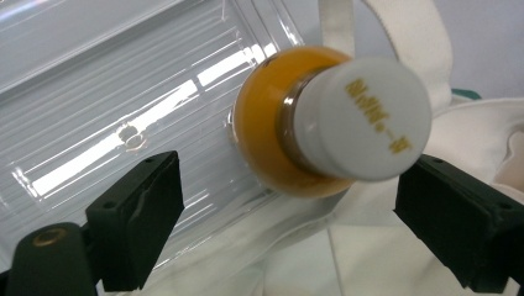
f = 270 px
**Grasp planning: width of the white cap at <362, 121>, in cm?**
3.2 cm.

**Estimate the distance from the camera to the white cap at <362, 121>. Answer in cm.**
6.0 cm.

